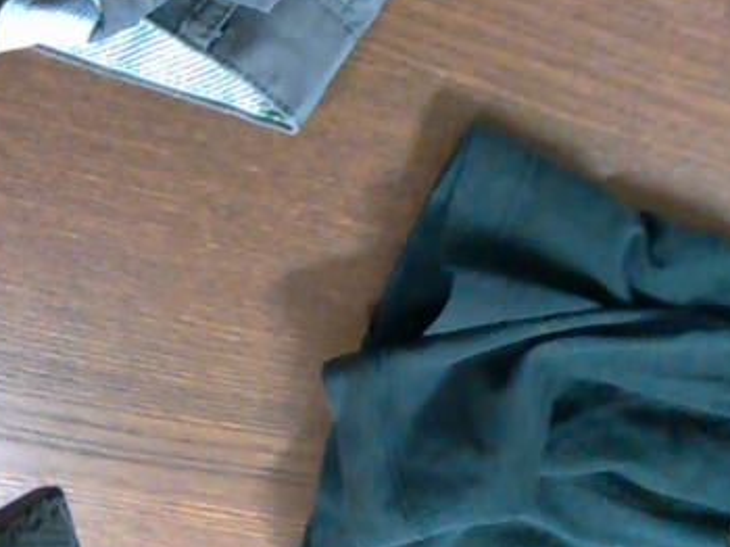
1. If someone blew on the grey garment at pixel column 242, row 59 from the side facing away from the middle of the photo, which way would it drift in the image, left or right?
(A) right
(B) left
A
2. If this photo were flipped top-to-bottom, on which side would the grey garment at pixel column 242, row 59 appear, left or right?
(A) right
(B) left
B
